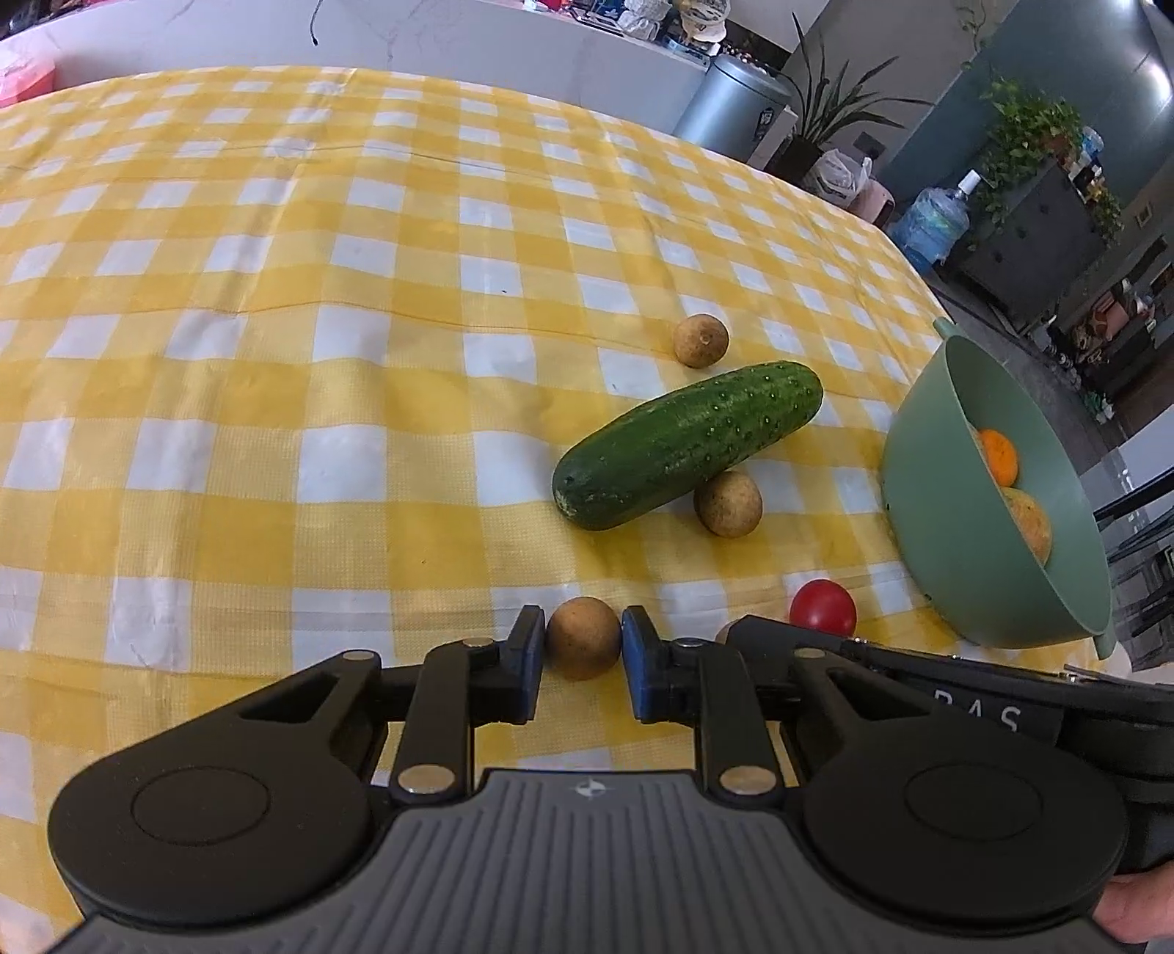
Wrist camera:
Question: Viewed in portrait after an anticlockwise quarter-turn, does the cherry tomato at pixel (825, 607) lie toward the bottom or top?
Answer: top

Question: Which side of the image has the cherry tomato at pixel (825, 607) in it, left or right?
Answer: right

